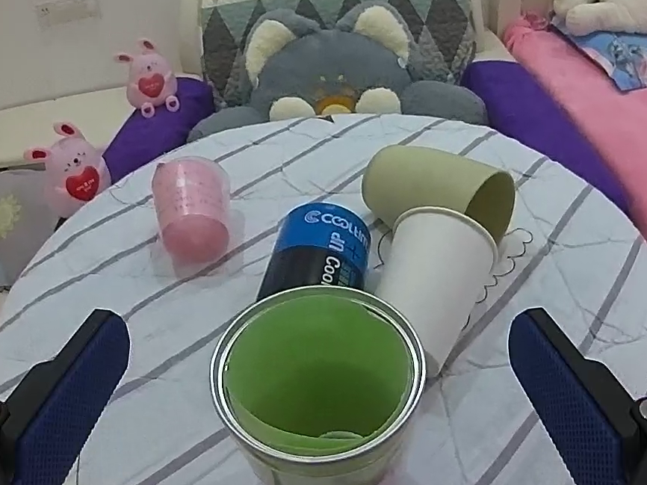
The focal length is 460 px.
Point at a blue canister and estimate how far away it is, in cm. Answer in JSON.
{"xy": [323, 249], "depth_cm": 27.6}
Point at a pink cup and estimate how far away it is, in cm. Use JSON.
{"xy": [192, 212], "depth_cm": 34.0}
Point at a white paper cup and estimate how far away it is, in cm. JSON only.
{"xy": [435, 279], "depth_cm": 25.2}
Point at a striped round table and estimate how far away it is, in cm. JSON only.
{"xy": [588, 287], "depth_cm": 28.8}
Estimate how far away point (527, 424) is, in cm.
21.5
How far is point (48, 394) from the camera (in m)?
0.071
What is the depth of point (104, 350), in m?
0.094
